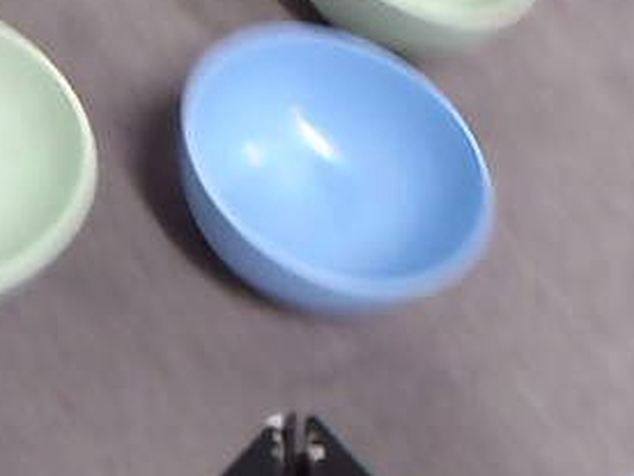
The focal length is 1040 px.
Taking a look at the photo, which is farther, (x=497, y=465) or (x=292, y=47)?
(x=292, y=47)

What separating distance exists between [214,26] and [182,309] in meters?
0.172

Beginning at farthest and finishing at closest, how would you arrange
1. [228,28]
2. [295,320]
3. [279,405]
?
[228,28], [295,320], [279,405]

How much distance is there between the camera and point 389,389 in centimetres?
44.0

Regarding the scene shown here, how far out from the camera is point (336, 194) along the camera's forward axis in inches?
18.99

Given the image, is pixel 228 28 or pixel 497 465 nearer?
pixel 497 465

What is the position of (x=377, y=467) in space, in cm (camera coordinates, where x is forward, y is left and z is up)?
(41.6, -2.4, -9.2)

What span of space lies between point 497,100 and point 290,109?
0.149m

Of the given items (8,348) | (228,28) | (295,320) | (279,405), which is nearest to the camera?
(8,348)

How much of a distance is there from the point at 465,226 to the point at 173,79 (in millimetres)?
160

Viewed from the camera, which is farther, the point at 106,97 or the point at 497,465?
the point at 106,97

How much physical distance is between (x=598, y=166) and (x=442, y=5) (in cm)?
12.4

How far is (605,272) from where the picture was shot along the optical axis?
0.530 meters

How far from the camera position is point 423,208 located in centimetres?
46.8

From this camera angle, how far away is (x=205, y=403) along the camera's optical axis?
0.404m

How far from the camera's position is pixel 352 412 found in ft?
1.401

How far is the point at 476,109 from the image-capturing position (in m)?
0.569

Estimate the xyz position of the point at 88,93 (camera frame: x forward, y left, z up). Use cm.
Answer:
(47.4, 10.4, 6.6)

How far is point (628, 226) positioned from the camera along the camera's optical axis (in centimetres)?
55.8

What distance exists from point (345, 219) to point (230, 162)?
59mm

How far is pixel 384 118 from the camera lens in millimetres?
487

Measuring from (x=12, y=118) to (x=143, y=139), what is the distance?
7.2cm

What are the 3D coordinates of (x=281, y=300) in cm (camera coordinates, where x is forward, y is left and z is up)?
(41.9, 1.4, -2.5)
